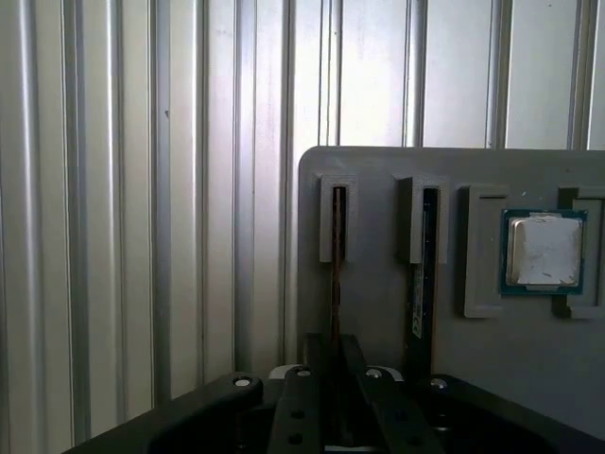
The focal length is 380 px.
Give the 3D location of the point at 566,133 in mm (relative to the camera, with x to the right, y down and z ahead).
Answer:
(124, -46, 174)

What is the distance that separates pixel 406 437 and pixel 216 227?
126 mm

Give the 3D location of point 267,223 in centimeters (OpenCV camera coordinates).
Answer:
(-1.6, -0.3, 17.6)

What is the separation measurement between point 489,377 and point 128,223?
0.185 metres

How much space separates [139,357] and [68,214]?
77 millimetres

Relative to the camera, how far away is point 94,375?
0.181 m

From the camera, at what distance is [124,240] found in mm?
176

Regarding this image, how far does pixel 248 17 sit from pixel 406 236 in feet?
0.403

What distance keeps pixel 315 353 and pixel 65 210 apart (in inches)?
5.31

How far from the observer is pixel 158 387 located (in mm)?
182

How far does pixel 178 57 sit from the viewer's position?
17.2 cm

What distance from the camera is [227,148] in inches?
6.85

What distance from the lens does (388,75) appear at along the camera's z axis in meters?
0.172

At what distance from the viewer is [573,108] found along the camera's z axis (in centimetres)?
17.4

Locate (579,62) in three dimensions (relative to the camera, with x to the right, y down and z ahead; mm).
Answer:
(129, -78, 172)

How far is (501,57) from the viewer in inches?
6.78

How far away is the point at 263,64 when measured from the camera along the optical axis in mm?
172

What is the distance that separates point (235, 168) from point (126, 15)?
0.284ft
